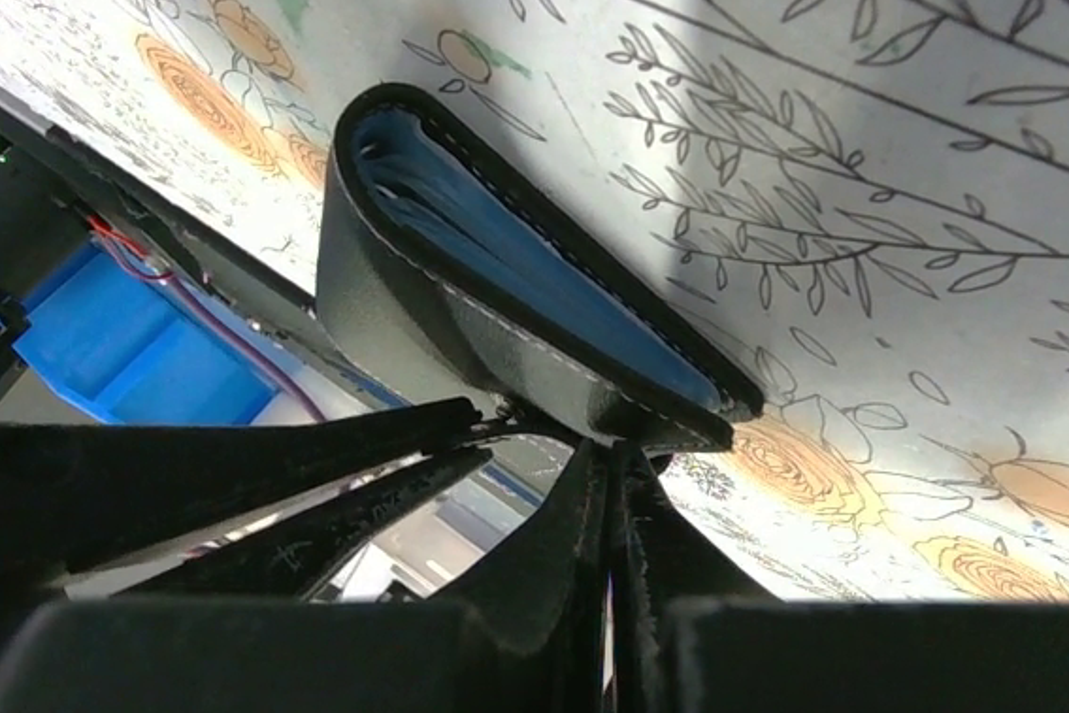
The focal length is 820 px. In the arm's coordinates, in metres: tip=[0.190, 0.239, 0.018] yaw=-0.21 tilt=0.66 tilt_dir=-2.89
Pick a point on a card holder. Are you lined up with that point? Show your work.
Card holder: pixel (481, 300)
Going straight down, the gripper lands at: (657, 388)
Error right in the picture: about -0.018 m
Error up in the picture: about 0.043 m
Picture right, in the arm's axes = (cos(yaw), sin(yaw)) = (cos(-0.21), sin(-0.21)) = (0.978, -0.208)
Picture up, in the arm's axes = (-sin(yaw), cos(yaw)) = (0.208, 0.978)
Move = error right * picture right + error up * picture up = -0.018 * (0.978, -0.208) + 0.043 * (0.208, 0.978) = (-0.009, 0.046) m
Target = tip + move = (0.190, 0.239) + (-0.009, 0.046) = (0.181, 0.285) m
Length of the move = sqrt((-0.009)^2 + 0.046^2) = 0.047 m
Lined up (within 0.02 m)? 0.047 >= 0.02, so no
